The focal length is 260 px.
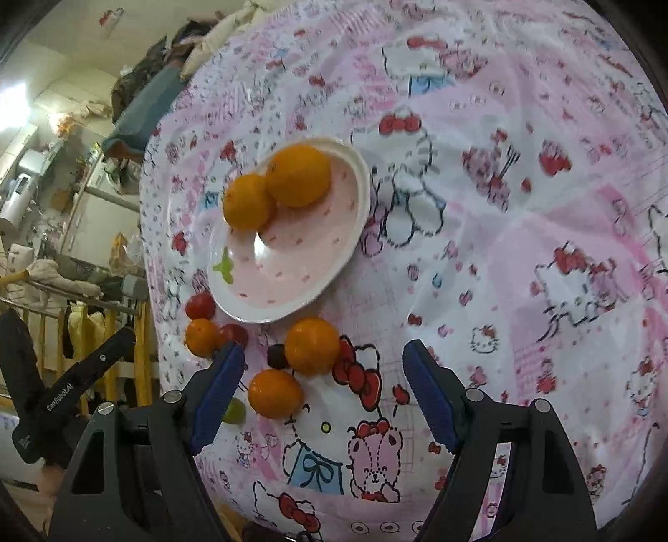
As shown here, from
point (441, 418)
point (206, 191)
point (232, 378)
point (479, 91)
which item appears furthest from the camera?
point (206, 191)

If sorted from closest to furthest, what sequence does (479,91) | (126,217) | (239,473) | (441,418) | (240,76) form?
(441,418) → (479,91) → (239,473) → (240,76) → (126,217)

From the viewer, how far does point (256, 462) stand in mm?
189

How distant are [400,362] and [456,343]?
0.038m

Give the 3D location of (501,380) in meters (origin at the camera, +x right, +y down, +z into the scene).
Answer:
(0.099, 0.057, 0.111)

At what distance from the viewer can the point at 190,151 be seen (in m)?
0.417

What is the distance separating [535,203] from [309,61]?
0.392m

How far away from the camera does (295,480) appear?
16.2 cm

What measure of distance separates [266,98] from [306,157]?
263mm

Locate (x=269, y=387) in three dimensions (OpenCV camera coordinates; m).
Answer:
(-0.041, 0.084, 0.182)

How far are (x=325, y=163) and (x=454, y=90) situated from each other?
0.148 m

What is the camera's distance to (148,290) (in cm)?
162.4

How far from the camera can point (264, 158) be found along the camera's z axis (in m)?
0.296

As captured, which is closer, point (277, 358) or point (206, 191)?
point (277, 358)

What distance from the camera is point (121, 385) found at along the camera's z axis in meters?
1.347

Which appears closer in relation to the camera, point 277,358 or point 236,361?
point 236,361

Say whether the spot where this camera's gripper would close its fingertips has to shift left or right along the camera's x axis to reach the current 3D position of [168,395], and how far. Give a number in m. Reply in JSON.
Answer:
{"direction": "left", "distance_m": 0.055}

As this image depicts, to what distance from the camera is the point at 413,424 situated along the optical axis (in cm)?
13.5

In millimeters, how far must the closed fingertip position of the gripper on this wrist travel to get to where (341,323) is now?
64

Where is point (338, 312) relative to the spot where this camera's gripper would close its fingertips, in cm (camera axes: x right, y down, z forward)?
(1.0, -1.0, 6.6)

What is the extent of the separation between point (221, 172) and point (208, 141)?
137 mm

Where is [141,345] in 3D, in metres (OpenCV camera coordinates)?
(-1.059, 0.391, 1.189)

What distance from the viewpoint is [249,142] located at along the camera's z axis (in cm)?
31.8

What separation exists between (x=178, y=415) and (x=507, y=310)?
16.7 cm

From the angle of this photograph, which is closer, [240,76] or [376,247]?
[376,247]

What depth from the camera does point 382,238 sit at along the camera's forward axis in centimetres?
18.9

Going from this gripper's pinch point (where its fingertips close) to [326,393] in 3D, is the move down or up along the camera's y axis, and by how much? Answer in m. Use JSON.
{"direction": "down", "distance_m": 0.052}
